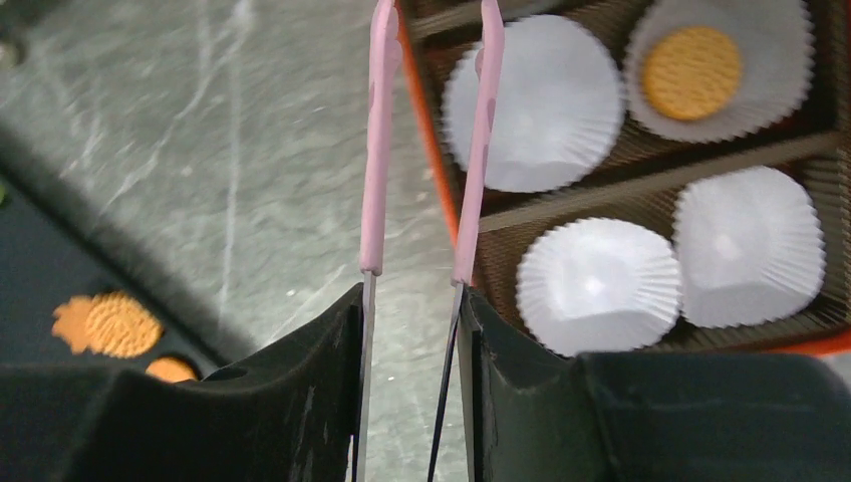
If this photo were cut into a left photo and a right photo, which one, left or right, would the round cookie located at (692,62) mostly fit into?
right
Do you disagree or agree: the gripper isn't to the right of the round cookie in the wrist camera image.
agree
